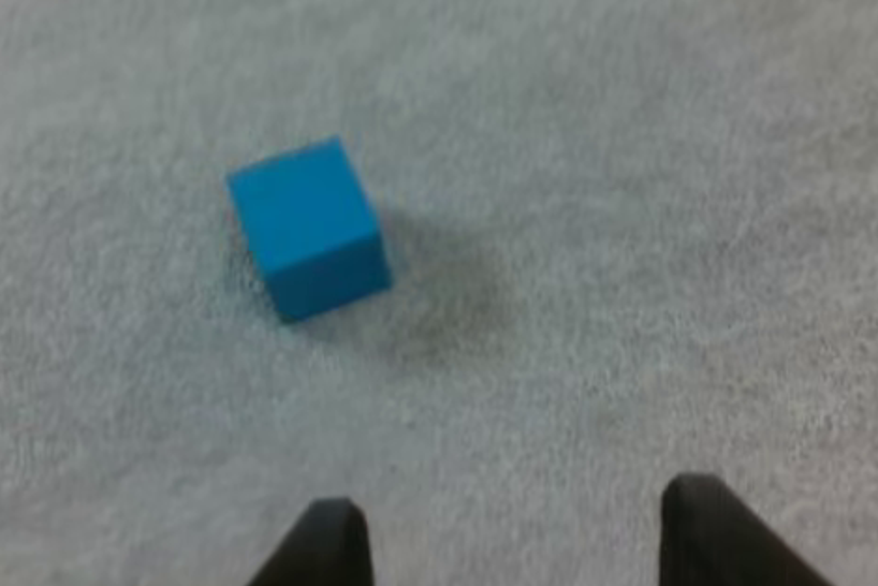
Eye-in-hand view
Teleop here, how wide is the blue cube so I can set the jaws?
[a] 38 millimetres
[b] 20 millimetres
a
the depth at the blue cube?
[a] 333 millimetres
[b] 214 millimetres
a
